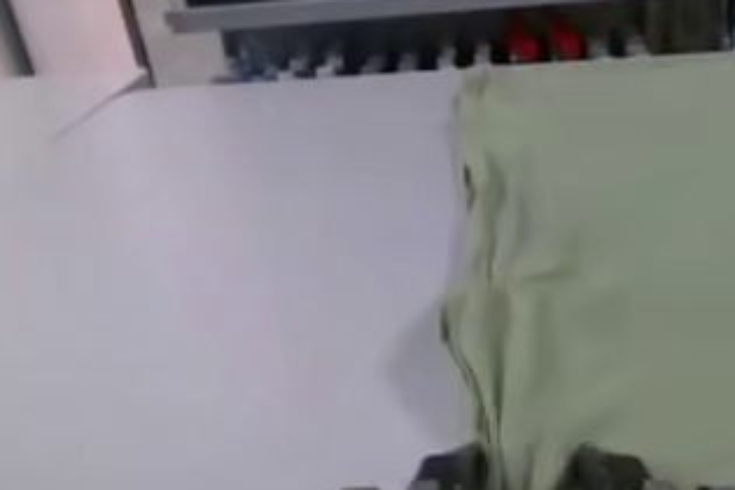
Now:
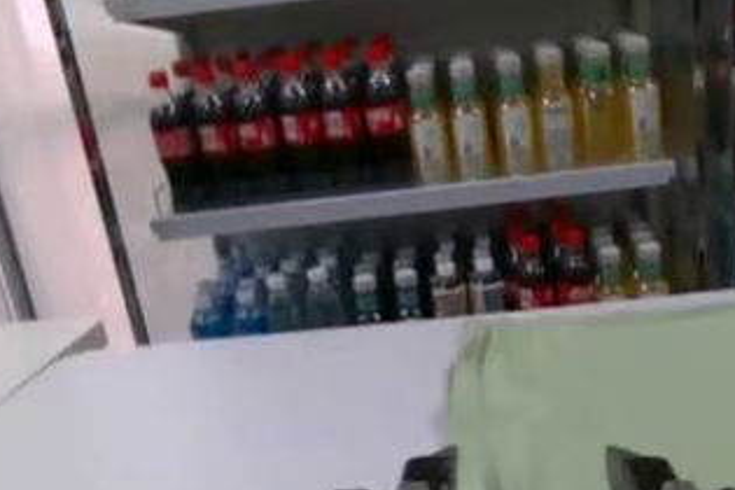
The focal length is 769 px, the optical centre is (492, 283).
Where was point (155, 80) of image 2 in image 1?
out of view
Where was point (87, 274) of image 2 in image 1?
[97, 75]
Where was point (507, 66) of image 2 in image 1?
out of view
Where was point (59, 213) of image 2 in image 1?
[65, 12]
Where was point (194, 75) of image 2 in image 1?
out of view
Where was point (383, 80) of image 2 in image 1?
out of view
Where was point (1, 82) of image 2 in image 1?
out of view
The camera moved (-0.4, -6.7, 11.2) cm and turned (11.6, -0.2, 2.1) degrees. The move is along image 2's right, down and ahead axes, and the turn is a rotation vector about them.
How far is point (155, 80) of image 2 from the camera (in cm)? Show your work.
Match in image 1: out of view, so can't triangulate
Depth: about 119.6 cm
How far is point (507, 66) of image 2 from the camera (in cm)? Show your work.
Match in image 1: out of view, so can't triangulate
Depth: about 124.1 cm
